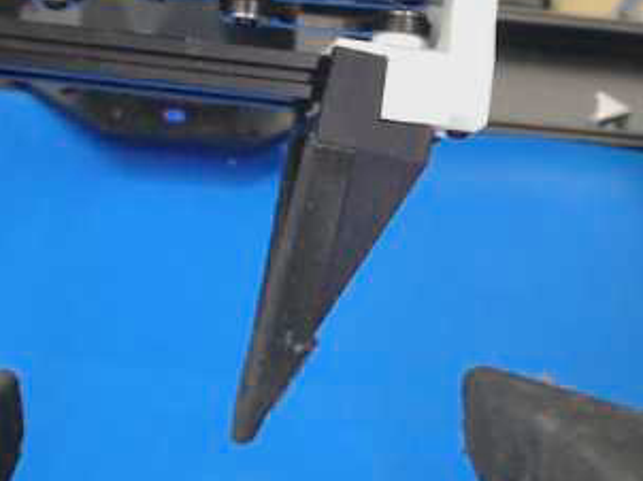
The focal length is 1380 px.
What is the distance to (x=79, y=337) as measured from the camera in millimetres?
615

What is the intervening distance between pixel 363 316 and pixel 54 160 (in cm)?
19.3

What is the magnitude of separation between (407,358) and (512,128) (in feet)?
0.73

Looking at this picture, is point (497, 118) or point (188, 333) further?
point (497, 118)

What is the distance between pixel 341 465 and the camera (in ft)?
1.88

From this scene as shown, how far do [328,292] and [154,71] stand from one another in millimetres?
53

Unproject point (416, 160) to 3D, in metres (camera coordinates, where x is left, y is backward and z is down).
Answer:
(-0.017, -0.257, -0.015)

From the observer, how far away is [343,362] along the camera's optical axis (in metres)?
0.63

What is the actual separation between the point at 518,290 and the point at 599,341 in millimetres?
49

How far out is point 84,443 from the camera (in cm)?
55.7

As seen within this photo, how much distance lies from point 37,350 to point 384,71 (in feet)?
1.25

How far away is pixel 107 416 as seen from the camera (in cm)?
57.4

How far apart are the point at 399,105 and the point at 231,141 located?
496 mm

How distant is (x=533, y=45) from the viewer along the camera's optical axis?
0.93 meters

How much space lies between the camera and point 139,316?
0.63 m

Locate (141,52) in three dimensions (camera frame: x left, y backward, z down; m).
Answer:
(0.033, -0.253, -0.034)

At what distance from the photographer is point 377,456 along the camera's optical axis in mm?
579

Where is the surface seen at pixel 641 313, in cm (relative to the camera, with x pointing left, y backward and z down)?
(-15.7, -68.6, 3.6)

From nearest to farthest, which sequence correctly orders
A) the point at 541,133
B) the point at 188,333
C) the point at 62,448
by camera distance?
the point at 62,448
the point at 188,333
the point at 541,133

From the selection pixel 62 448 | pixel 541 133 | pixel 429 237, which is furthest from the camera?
pixel 541 133

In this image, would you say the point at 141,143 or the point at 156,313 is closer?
the point at 156,313

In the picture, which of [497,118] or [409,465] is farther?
[497,118]

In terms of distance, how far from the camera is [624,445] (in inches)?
4.60
